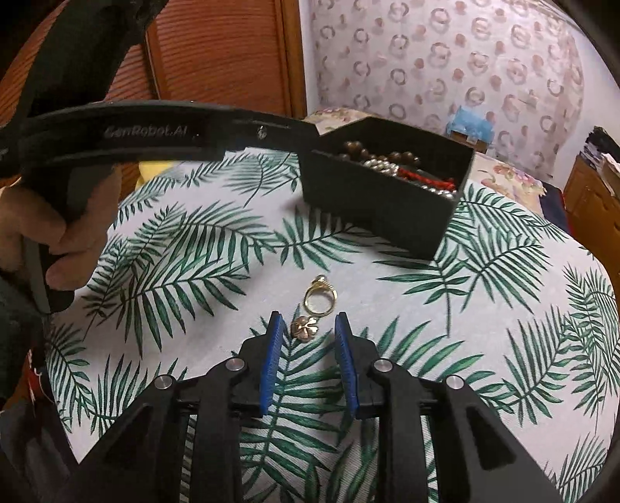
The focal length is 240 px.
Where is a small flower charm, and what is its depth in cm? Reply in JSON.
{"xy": [304, 327], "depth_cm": 13.4}
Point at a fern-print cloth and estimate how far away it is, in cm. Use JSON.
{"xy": [212, 247], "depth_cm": 19.1}
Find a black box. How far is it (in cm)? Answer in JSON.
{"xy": [401, 212], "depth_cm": 15.2}
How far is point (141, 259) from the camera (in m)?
0.191
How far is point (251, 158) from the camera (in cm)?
30.1
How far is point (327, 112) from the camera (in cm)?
117.8
